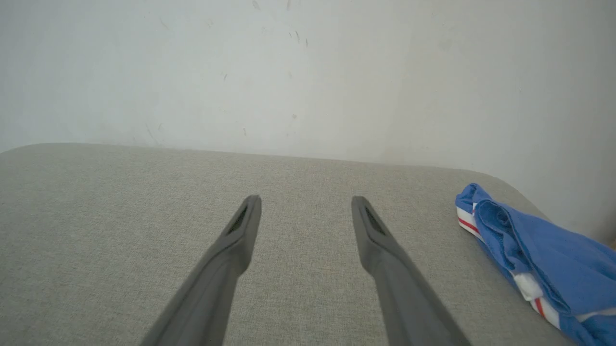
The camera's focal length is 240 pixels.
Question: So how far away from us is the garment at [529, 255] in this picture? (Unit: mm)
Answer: 213 mm

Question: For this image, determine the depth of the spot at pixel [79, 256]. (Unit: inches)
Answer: 9.3 in

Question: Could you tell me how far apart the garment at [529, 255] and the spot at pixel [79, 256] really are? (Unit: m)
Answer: 0.444 m

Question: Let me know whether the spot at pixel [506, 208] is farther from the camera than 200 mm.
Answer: yes

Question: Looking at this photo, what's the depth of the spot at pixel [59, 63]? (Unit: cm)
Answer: 54.8 cm

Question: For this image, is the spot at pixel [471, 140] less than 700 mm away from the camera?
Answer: yes

